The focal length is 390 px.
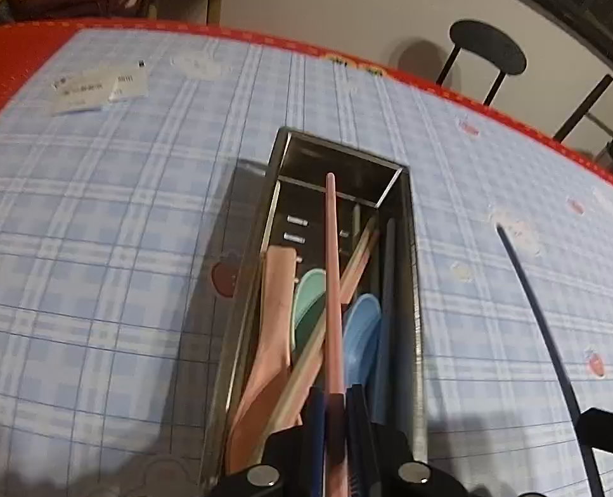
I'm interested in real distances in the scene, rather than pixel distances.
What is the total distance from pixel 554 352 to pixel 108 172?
36.9 cm

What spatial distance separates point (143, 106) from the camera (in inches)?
11.87

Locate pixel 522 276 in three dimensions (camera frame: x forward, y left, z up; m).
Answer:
(0.307, -0.190, -0.020)

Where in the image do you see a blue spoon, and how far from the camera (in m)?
(361, 334), 0.190 m

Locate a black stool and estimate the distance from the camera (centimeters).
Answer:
(487, 50), 93.4 centimeters

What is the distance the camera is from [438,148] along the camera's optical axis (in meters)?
0.388

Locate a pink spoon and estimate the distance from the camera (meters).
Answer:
(273,310), 0.189 meters

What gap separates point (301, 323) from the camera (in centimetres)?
19.1

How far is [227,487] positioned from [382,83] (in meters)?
0.467

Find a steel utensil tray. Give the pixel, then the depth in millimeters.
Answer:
[412,302], 200 millimeters

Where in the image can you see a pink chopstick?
(332,278)

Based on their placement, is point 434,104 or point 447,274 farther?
point 434,104

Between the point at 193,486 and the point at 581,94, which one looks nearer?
the point at 193,486

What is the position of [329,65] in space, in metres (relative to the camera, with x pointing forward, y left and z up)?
(0.434, -0.024, 0.222)

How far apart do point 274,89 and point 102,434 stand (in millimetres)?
330

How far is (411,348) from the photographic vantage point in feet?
0.601

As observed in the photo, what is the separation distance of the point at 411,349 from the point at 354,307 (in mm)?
35

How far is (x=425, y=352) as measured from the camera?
0.231 m

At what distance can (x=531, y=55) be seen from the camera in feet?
3.588

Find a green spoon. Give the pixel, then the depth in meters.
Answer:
[310,302], 0.200 meters

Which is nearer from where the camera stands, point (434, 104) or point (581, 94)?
point (434, 104)

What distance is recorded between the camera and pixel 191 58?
0.369m

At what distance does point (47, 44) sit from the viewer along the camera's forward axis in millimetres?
341
